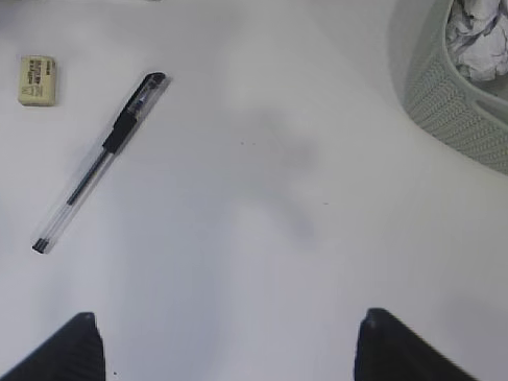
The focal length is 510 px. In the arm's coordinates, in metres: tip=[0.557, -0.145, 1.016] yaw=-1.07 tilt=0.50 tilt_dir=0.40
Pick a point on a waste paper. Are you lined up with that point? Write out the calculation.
Waste paper: at (487, 16)
Spot straight below the gripper: (202, 280)
Error right in the image ~ 0.186 m
Error up in the image ~ 0.173 m
Image right, in the arm's axes = (cos(yaw), sin(yaw)) = (cos(-1.07), sin(-1.07)) = (0.480, -0.877)
Image up, in the arm's axes = (-sin(yaw), cos(yaw)) = (0.877, 0.480)
Move = error right * image right + error up * image up = 0.186 * (0.480, -0.877) + 0.173 * (0.877, 0.480) = (0.241, -0.080) m
Goal = tip + move = (0.557, -0.145) + (0.241, -0.080) = (0.798, -0.225) m
Distance to move = sqrt(0.241**2 + (-0.080)**2) = 0.254 m
Lined up (within 0.02 m)? 0.254 >= 0.02, so no
